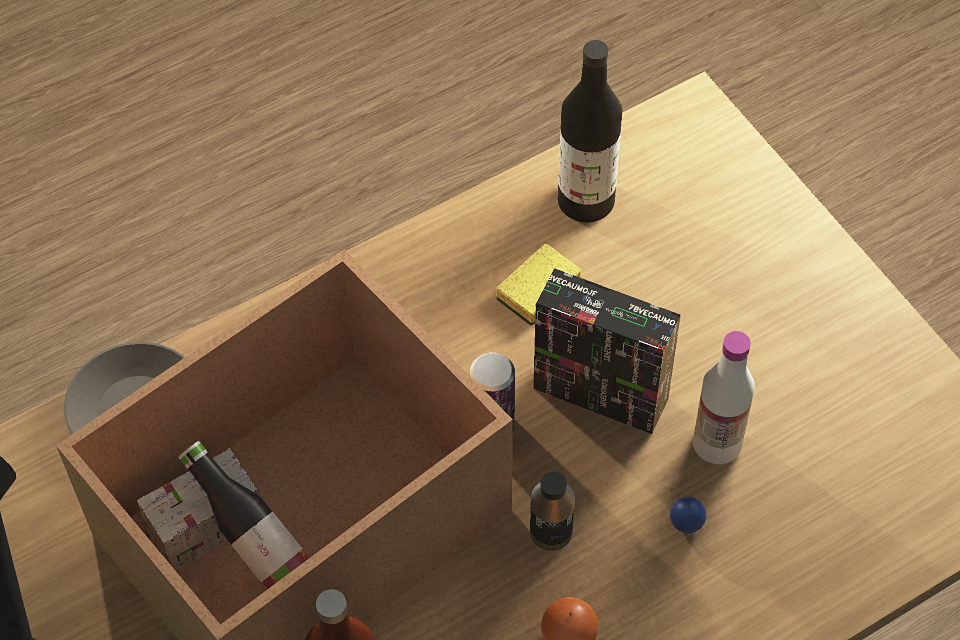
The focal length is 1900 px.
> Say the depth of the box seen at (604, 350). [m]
Roughly 2.22 metres from the viewpoint.
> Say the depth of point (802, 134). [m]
Roughly 3.56 metres from the viewpoint.
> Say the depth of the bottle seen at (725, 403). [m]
Roughly 2.19 metres from the viewpoint.
